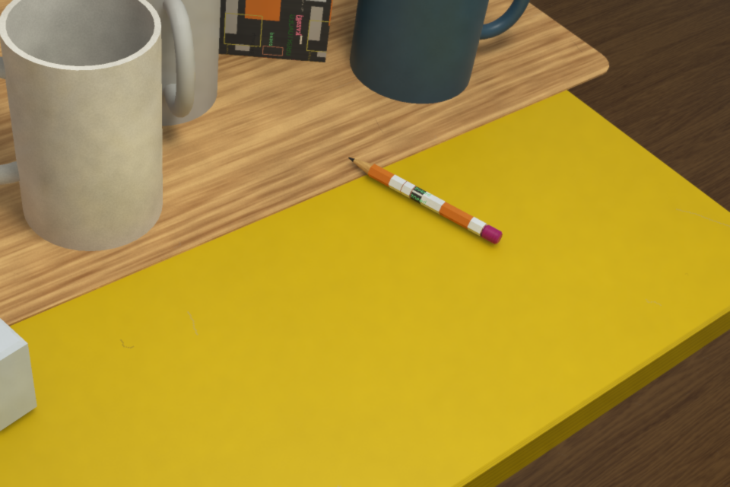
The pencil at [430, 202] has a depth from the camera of 58.9 cm.
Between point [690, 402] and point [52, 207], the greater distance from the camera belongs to point [690, 402].
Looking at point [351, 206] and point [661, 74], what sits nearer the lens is point [351, 206].
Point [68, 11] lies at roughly 51.6 cm from the camera.
